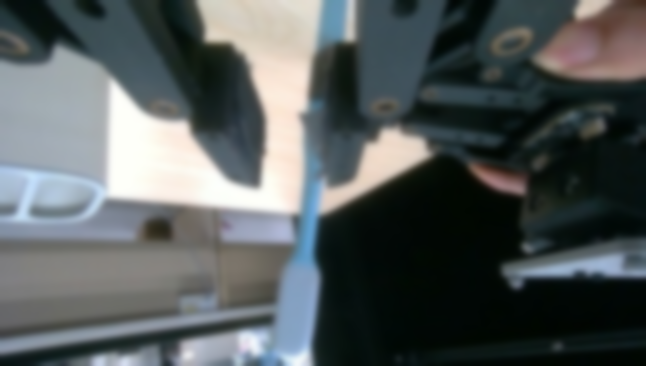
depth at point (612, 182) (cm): 11.4
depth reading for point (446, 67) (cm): 12.1
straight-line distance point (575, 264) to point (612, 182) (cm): 3.6
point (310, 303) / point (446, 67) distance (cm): 9.9
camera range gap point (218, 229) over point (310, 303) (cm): 160.6
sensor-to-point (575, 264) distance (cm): 13.0
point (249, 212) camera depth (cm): 233.7
